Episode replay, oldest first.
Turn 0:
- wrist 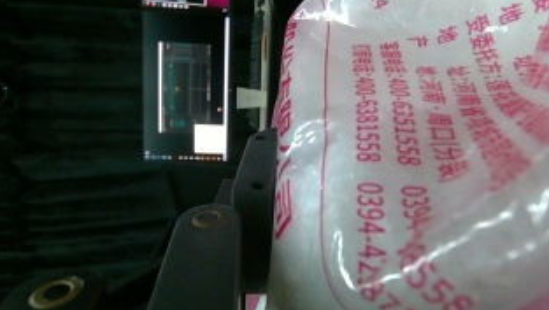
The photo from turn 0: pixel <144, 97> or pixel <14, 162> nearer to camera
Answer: pixel <144, 97>
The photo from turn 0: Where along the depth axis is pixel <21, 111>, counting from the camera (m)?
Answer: 2.74
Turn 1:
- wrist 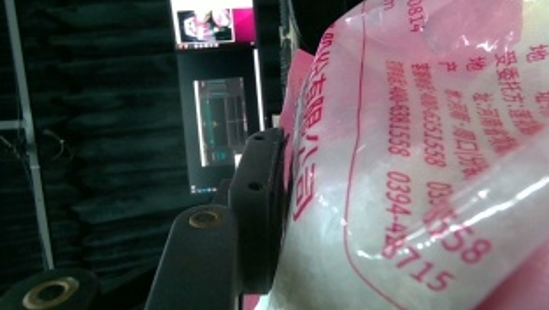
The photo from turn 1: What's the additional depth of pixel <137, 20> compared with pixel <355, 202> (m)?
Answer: 2.68
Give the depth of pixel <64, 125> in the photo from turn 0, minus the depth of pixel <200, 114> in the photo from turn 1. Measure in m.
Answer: 0.53
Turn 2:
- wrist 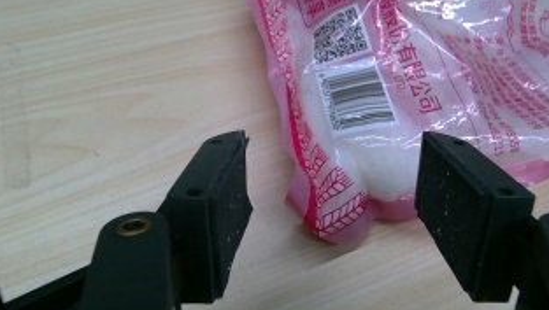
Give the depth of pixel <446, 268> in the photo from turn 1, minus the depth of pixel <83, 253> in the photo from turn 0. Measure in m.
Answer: -2.86
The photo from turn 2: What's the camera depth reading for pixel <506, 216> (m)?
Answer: 0.07
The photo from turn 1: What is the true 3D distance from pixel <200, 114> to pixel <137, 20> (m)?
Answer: 1.03
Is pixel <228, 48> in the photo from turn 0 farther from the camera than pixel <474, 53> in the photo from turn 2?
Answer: yep
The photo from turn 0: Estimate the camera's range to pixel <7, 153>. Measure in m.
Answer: 2.79
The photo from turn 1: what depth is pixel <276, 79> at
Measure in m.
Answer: 2.20
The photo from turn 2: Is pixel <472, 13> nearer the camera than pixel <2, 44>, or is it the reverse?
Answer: pixel <472, 13>
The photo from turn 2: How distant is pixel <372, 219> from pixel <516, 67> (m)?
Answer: 0.09
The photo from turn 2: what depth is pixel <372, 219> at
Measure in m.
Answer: 0.14
